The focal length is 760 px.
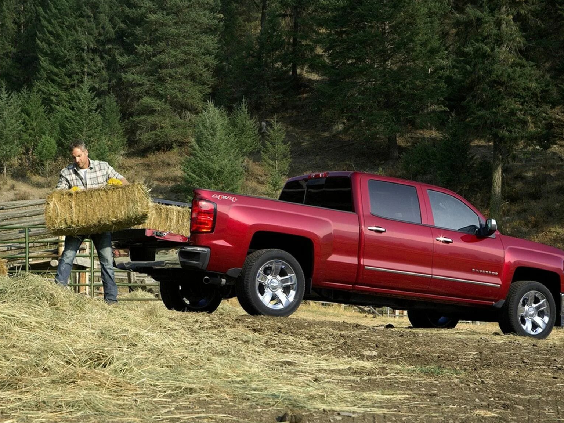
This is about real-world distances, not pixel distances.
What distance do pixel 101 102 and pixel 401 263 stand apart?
59.6m

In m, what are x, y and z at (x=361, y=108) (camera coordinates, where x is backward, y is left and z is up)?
(-54.12, -5.65, 7.29)

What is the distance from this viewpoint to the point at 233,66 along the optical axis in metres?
65.3

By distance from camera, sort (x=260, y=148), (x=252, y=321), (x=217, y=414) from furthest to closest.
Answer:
(x=260, y=148)
(x=252, y=321)
(x=217, y=414)

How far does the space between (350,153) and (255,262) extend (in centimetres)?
4918

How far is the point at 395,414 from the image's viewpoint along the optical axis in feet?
16.6

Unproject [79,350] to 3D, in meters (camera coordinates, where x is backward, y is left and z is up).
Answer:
(-6.03, 1.60, -1.10)

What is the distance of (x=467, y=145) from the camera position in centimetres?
4073

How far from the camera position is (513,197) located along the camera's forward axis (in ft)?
141

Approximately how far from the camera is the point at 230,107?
6757cm

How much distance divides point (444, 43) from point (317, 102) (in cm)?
1065

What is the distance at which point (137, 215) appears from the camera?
29.1 feet

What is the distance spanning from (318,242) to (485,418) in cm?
404

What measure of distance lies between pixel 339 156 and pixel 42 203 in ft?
117

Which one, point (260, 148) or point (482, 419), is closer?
point (482, 419)

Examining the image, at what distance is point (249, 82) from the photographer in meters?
65.9

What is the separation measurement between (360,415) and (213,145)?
44.4 m

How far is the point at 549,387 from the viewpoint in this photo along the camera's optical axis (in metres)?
6.52

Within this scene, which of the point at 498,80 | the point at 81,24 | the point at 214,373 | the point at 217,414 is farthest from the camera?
the point at 81,24

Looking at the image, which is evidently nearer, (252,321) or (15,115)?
(252,321)

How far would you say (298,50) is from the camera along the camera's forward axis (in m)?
65.7

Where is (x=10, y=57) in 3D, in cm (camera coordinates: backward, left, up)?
(-7495, 2667, 1516)

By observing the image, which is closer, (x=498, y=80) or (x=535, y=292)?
(x=535, y=292)
